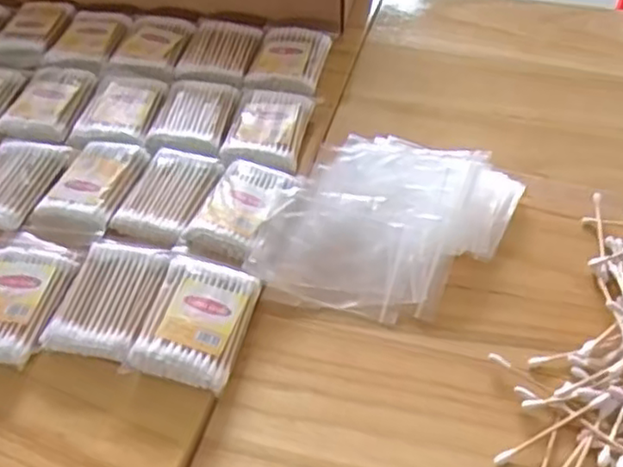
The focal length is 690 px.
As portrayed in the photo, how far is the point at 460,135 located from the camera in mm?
516

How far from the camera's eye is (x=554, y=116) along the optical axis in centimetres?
52.3

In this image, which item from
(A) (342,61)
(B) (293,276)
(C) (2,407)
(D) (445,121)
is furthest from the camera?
(A) (342,61)

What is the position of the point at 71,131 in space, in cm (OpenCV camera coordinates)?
(-18.1, -7.7, 52.4)

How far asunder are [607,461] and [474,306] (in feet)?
0.376

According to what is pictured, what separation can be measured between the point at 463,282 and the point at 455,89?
19.5cm

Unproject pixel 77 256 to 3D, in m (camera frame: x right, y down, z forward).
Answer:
(-0.148, 0.014, 0.440)

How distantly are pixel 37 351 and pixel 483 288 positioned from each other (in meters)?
0.269

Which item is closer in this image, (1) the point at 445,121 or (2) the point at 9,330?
(2) the point at 9,330

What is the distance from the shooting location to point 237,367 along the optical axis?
0.401 m

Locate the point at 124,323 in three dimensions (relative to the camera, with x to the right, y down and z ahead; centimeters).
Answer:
(-10.8, 5.2, 40.0)

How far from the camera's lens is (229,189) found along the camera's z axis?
46.7 centimetres

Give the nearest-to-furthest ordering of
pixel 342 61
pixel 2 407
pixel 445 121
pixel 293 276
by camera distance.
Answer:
pixel 2 407, pixel 293 276, pixel 445 121, pixel 342 61

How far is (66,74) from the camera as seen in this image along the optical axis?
569 millimetres

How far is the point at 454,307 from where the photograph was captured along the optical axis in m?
0.415

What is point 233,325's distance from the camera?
398 millimetres

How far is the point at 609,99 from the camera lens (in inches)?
20.87

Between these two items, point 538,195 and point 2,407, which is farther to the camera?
point 538,195

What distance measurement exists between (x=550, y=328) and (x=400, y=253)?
10.0 centimetres

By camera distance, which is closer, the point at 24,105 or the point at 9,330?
the point at 9,330

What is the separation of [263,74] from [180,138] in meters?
0.093

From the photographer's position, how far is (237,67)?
566 mm

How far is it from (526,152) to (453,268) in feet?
0.417
